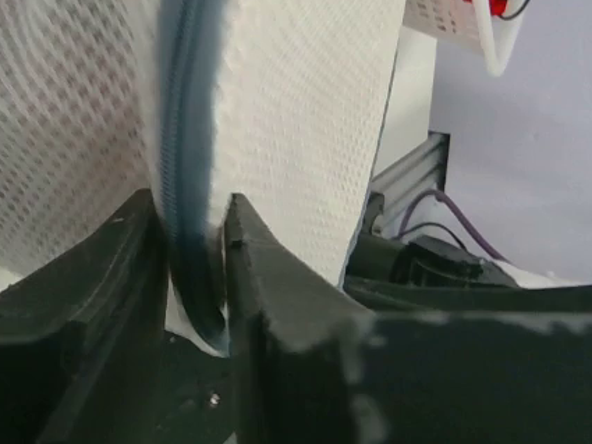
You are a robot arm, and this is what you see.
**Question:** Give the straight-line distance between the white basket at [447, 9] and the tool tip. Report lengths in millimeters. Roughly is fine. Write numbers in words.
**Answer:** three hundred seventy-nine millimetres

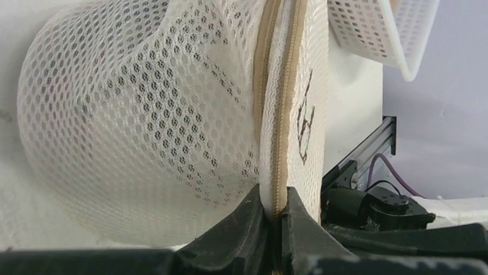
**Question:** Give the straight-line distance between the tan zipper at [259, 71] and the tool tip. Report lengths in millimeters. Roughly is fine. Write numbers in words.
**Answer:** fifty-six millimetres

